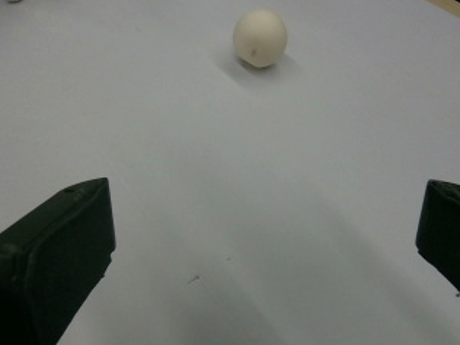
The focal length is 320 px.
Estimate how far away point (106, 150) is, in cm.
18.1
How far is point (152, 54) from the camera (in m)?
0.236
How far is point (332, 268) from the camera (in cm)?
15.9
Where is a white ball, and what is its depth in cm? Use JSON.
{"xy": [261, 34], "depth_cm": 21.5}
